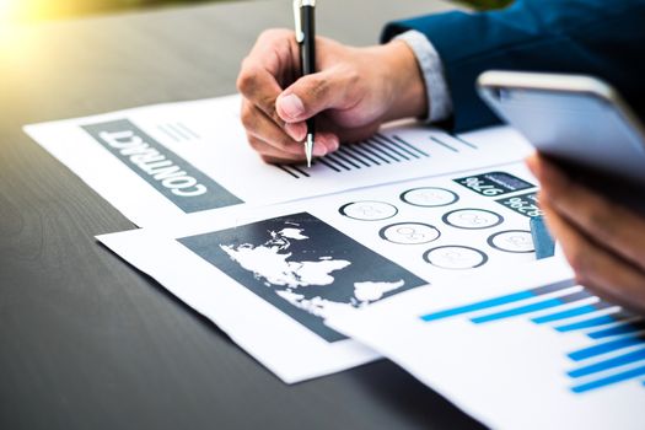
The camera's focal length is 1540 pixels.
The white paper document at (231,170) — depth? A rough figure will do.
33 inches

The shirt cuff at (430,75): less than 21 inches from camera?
no

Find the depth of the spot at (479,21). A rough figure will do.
36 inches

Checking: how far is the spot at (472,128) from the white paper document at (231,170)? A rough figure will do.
6 inches

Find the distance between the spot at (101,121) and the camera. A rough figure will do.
35 inches

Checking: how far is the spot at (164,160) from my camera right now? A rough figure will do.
33 inches

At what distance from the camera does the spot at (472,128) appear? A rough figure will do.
35 inches

